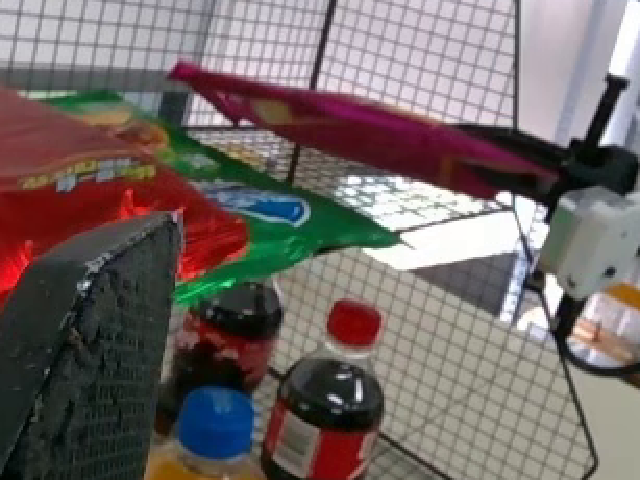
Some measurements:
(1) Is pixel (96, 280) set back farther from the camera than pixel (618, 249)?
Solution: No.
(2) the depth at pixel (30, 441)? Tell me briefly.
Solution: Somewhere near 6.3 cm.
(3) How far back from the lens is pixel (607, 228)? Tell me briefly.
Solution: 34.5 cm or so.
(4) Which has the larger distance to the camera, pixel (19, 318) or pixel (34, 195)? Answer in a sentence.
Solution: That would be pixel (34, 195).
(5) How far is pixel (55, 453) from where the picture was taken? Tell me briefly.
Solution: Roughly 6.7 cm.
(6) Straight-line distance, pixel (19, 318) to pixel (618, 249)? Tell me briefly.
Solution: Roughly 32.3 cm.
